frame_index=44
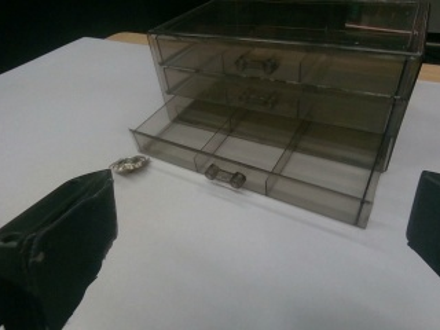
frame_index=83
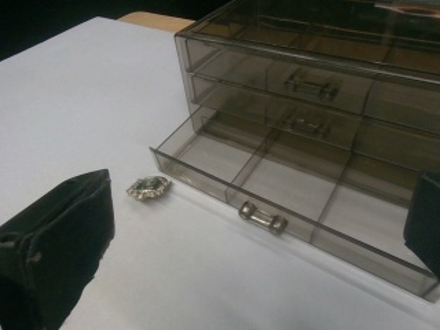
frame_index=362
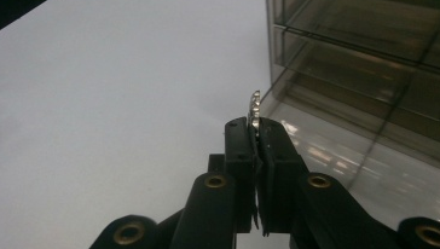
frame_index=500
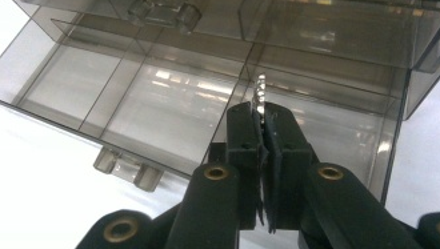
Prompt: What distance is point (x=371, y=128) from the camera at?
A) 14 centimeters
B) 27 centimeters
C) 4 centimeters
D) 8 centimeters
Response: A

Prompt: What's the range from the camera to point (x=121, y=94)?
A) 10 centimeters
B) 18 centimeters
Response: B

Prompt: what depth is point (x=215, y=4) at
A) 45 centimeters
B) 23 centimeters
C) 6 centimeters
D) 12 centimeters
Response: D

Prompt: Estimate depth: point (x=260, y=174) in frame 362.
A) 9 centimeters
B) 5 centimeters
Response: A

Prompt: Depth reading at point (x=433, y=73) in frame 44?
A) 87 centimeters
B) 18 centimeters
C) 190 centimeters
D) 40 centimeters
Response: D

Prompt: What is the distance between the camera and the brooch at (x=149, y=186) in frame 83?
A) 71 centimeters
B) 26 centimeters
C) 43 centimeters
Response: B

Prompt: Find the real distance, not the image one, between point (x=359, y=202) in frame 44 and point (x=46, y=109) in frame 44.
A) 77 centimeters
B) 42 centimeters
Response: B

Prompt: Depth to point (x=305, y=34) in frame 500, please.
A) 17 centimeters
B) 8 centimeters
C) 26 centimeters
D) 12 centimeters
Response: D

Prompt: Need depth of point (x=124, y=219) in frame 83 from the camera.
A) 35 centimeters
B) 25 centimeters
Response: B

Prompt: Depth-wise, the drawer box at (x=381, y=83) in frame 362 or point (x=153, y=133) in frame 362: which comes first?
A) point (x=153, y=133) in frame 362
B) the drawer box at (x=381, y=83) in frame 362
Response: B

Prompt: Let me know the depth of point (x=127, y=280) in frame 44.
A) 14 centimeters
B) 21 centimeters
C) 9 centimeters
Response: B

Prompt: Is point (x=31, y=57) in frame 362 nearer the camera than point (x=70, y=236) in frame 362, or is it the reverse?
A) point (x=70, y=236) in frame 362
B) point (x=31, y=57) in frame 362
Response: A

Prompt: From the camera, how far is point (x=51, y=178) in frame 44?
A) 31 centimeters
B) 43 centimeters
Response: A

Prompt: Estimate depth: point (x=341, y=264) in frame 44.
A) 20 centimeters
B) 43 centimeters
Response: A

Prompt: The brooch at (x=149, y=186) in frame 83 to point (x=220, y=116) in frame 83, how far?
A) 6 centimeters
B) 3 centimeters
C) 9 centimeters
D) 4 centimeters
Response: C

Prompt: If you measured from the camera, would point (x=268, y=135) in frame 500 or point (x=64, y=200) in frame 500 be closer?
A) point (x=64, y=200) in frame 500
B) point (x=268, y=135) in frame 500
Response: B

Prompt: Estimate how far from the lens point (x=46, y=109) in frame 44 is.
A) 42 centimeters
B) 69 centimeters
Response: A

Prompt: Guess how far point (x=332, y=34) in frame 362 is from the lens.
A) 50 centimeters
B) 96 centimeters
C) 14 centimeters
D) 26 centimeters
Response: C

